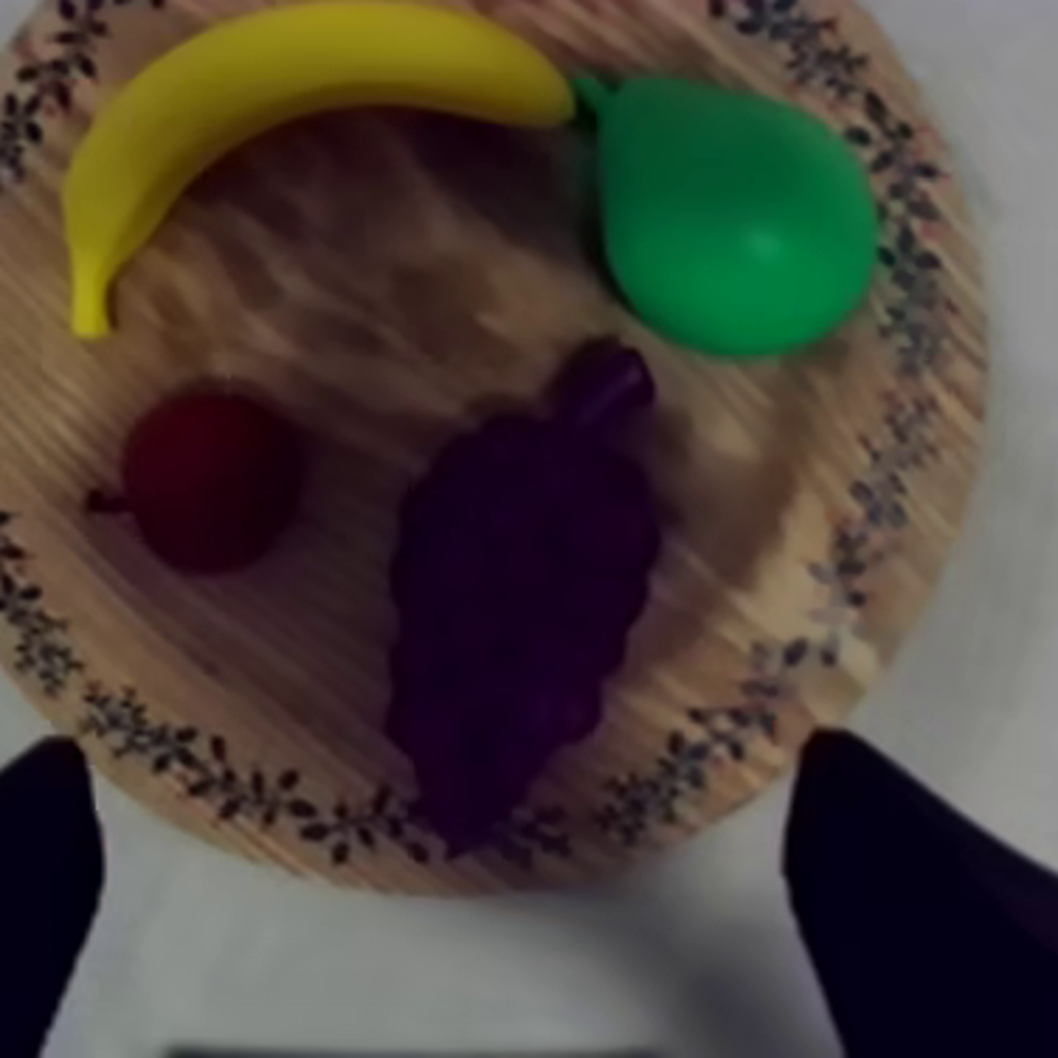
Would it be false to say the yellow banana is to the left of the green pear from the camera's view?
no

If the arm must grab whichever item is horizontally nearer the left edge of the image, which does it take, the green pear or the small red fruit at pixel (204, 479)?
the small red fruit

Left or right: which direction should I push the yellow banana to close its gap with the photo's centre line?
right

